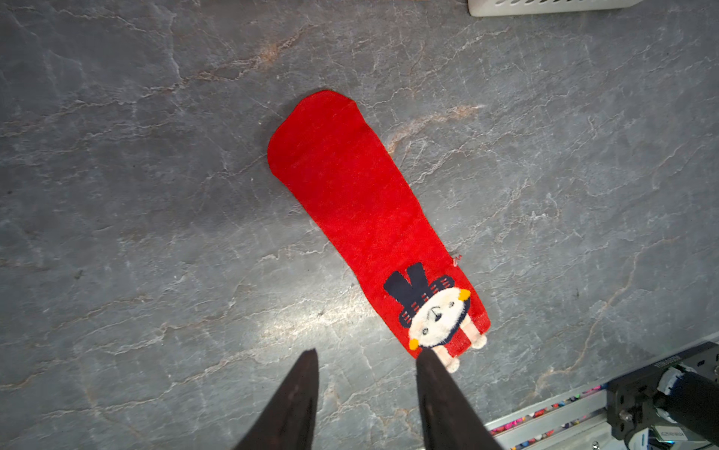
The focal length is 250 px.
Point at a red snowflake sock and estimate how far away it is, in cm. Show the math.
Location: (330, 161)
Edges: (293, 110), (469, 346)
Size in pixels = √((469 − 293)² + (346 − 110)²) = 294 px
True size ≈ 24.5 cm
Distance from the camera = focal length × true size ÷ size in pixels = 250 × 24.5 ÷ 294 = 20.8 cm
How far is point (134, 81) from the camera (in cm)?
16.7
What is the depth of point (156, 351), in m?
0.18
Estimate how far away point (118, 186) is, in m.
0.17
